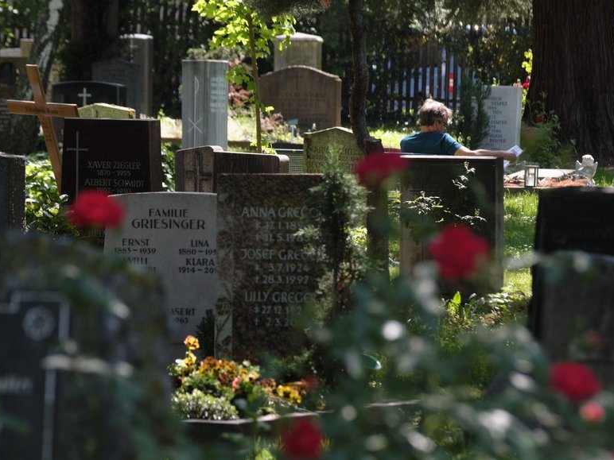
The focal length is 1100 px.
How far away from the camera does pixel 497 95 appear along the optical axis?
16349 millimetres

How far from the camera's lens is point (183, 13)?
1013 inches

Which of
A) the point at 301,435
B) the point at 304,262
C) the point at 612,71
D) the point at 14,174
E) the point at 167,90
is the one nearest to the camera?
the point at 301,435

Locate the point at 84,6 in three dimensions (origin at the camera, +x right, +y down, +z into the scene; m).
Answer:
(-3.72, -3.74, 18.33)

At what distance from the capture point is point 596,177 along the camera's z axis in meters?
14.5

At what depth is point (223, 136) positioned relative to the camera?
592 inches

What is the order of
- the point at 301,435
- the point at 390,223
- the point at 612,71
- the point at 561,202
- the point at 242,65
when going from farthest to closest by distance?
the point at 612,71 > the point at 242,65 > the point at 561,202 > the point at 390,223 > the point at 301,435

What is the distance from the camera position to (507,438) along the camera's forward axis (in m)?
2.43

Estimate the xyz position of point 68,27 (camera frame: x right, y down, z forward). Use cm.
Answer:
(-501, -427, 2306)

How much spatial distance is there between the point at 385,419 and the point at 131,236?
4424 mm

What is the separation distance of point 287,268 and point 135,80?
43.7 ft

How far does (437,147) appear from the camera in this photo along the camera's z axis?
931 centimetres

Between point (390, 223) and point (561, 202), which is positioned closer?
point (390, 223)

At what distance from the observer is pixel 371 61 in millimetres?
27256

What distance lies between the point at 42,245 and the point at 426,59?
25552 mm

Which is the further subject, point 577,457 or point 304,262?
point 304,262

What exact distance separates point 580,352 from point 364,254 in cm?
285

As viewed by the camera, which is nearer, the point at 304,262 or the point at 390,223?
the point at 390,223

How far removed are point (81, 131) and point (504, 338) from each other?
6641mm

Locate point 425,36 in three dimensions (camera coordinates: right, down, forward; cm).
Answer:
(295, -484, 2752)

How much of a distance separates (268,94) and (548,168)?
18.6 ft

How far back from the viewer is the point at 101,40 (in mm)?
18693

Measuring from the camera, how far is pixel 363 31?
9.15 metres
